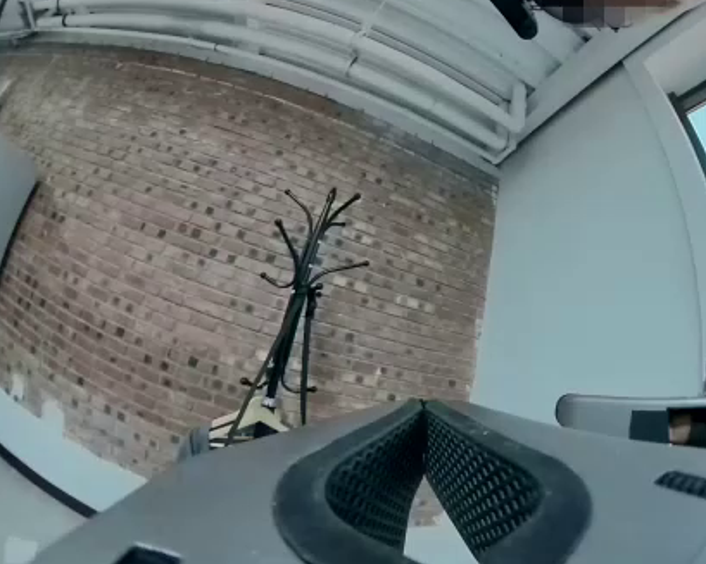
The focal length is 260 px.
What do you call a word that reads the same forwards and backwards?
It is called a palindrome.
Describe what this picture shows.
A tilted, wide-angle view looks past a gripper's textured fingers towards a dark coat stand in front of a brick wall, with white pipes running along the ceiling.
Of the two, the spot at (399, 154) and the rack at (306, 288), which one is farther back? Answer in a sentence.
Looking at the spot at (399, 154) and the rack at (306, 288), the one further back is the spot at (399, 154).
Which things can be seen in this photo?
There is a coat stand, a brick wall, white ceiling pipes, a pale plain wall, part of a window and the gripper's dark textured fingers.
